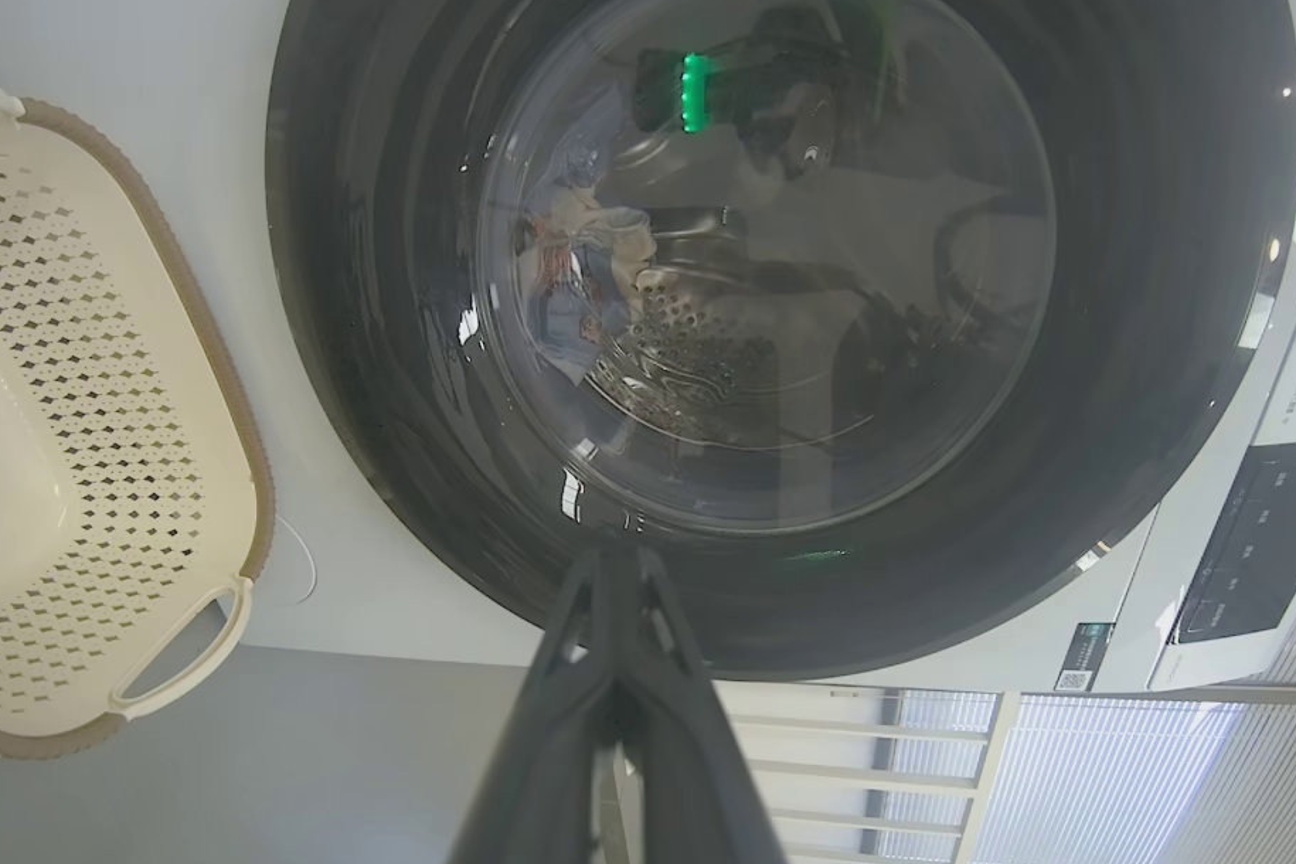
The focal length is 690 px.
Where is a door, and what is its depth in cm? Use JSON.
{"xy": [367, 373], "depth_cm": 36.2}
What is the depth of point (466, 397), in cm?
38.0
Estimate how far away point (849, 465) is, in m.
0.389
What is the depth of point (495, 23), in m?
0.292
